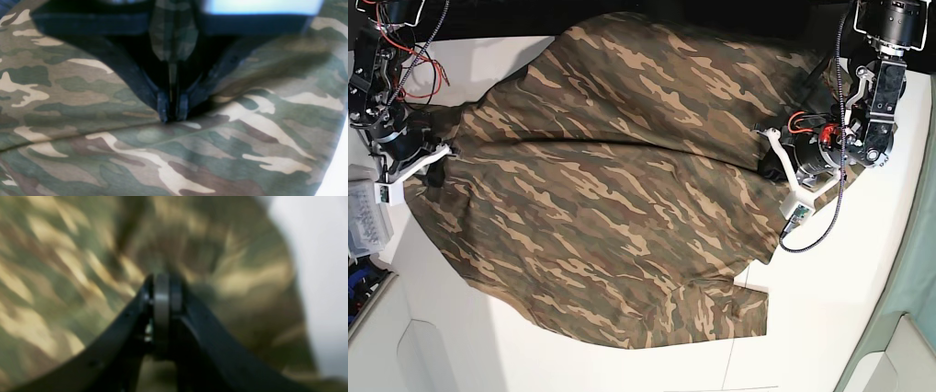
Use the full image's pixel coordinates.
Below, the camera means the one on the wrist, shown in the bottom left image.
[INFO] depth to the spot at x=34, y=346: 14.4 cm
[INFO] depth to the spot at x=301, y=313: 13.4 cm
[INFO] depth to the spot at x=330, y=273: 13.5 cm
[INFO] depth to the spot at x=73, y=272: 15.3 cm
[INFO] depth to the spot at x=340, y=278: 13.3 cm
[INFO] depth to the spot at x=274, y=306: 13.7 cm
